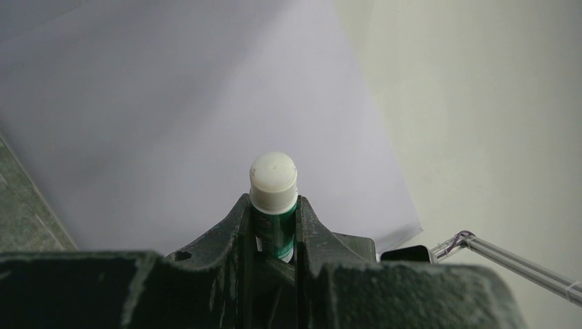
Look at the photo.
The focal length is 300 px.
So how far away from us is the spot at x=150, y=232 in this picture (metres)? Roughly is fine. 0.79 metres.
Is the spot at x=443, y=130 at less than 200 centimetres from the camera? Yes.
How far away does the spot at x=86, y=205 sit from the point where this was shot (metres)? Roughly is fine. 0.76 metres.
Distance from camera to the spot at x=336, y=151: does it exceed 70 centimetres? Yes.
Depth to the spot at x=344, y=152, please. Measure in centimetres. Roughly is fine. 88 centimetres.
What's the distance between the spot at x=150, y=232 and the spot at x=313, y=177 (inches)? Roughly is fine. 19 inches.
